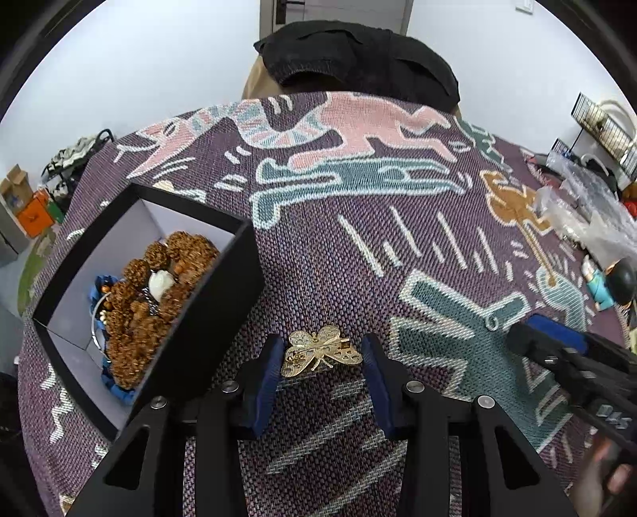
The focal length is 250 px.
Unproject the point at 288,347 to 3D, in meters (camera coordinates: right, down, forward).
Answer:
(-0.018, 0.040, 0.135)

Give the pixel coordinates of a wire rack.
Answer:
(605, 127)

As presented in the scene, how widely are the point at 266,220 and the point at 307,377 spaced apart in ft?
0.39

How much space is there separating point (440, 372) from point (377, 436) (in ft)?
0.18

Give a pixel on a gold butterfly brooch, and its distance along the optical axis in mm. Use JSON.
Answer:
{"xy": [320, 350], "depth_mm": 132}

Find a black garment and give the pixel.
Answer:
[358,59]

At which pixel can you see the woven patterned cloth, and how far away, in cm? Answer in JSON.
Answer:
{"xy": [358, 238], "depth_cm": 18.1}

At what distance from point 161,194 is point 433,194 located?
0.773 ft

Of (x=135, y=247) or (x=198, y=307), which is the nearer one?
(x=198, y=307)

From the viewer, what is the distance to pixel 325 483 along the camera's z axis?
3.77 inches

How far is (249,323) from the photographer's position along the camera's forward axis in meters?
0.14

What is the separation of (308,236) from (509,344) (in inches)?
6.40

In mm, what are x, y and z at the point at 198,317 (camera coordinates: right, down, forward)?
(-49, 16, 89)

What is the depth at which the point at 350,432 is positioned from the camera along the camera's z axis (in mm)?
113

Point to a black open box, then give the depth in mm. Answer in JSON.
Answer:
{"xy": [223, 318], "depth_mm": 111}

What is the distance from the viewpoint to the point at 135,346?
0.09m

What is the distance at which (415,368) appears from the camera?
134 mm

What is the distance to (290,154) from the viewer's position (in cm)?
23.5

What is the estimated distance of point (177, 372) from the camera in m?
0.08

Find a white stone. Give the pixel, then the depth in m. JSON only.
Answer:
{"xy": [159, 284], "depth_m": 0.114}

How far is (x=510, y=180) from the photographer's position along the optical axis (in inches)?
10.87

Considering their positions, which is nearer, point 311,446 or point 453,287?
point 311,446

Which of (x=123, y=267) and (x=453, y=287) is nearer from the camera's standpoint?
(x=123, y=267)
